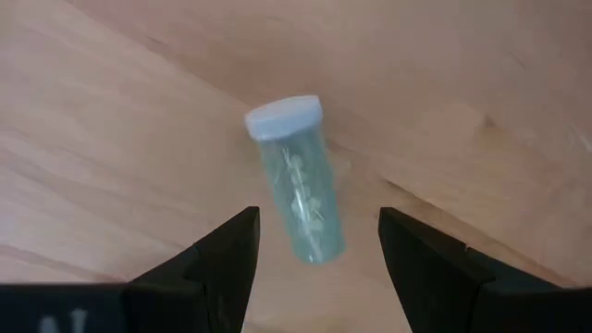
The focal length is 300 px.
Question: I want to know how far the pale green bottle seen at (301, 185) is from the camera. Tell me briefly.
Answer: Around 121 mm.

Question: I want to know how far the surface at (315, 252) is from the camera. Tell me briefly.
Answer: Around 133 mm.

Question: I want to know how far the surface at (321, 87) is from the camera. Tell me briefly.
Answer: Around 121 mm.

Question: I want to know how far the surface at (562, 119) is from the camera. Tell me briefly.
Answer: Around 143 mm.

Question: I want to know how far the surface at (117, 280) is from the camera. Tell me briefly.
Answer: Around 136 mm.

